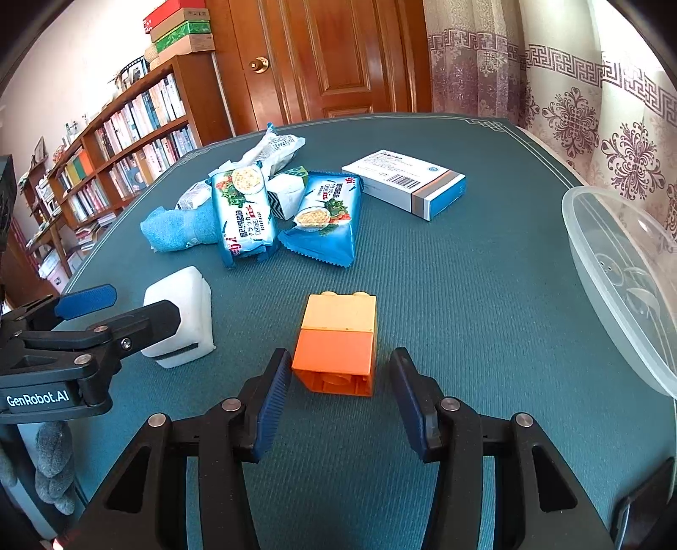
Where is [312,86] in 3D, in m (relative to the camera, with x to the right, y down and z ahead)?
(-0.100, -0.758, 0.770)

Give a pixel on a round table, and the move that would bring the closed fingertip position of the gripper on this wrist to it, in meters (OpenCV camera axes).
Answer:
[466,296], offset (0.075, -0.030, 0.015)

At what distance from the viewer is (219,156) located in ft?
1.381

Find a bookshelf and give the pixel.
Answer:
(127, 140)

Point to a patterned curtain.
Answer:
(593,119)

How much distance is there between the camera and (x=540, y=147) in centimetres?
29.1

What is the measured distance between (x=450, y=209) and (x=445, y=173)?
3.5cm

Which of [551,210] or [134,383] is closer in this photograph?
[134,383]

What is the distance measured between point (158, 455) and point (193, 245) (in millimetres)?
214

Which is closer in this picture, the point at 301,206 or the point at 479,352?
the point at 479,352

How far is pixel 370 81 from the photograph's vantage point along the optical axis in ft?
2.416

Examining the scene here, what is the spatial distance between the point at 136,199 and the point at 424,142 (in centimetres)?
54.8

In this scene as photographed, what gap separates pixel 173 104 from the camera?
2.288 ft

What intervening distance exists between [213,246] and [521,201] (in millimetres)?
299

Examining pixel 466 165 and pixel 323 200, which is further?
pixel 466 165

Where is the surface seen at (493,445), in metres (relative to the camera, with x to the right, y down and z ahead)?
(0.048, 0.050, 0.059)

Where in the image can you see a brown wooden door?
(339, 55)

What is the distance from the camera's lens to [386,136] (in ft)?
1.115

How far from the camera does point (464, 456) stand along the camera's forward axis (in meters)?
0.051

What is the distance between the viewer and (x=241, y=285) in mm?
180

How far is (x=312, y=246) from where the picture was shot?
17.5cm
